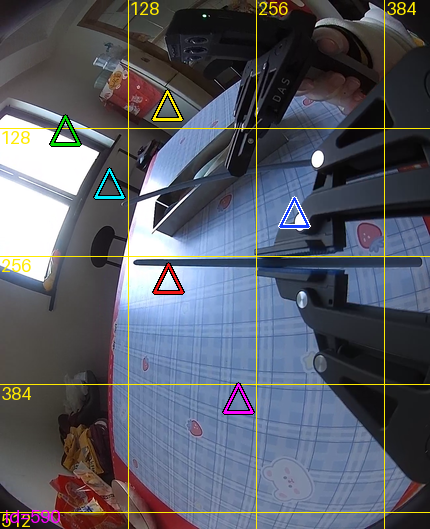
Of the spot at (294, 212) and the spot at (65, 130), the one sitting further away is the spot at (65, 130).
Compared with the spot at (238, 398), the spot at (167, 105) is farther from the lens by 123.0cm.
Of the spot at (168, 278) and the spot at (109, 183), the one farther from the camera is the spot at (109, 183).
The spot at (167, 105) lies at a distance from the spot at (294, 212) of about 192.2cm.
